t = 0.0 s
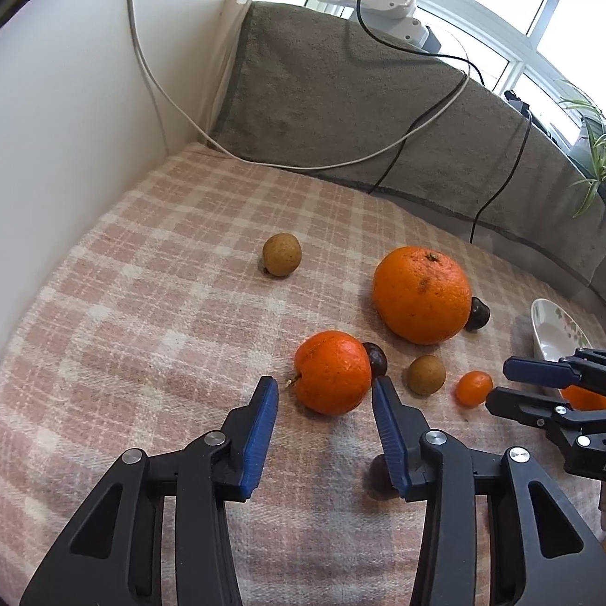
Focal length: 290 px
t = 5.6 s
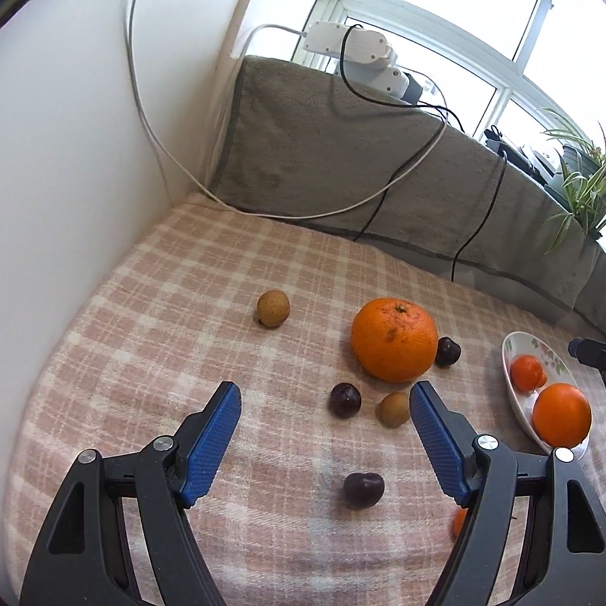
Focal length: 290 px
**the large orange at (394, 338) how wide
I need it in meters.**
0.070 meters

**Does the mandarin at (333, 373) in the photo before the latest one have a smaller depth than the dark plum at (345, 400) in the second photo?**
Yes

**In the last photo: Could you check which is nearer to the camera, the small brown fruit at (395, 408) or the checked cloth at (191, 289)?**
The small brown fruit

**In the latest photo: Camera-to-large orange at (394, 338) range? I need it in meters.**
0.203 meters

